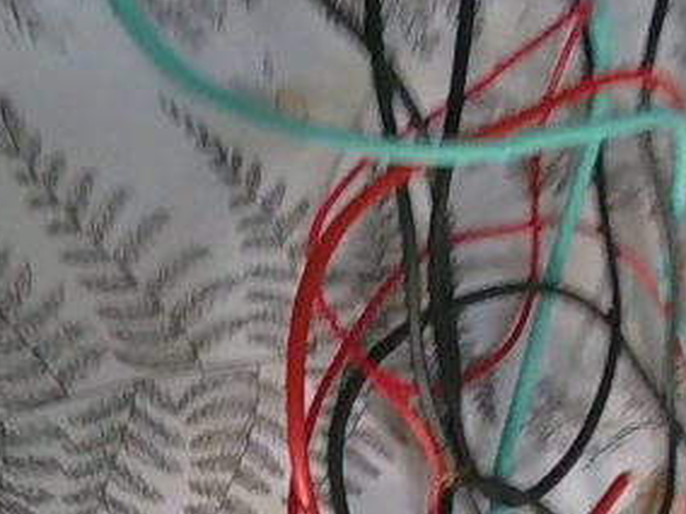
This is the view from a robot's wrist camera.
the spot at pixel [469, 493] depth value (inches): 7.5
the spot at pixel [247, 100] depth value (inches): 7.4
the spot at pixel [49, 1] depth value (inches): 6.7
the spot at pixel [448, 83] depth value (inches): 8.5
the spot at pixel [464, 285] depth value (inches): 8.3
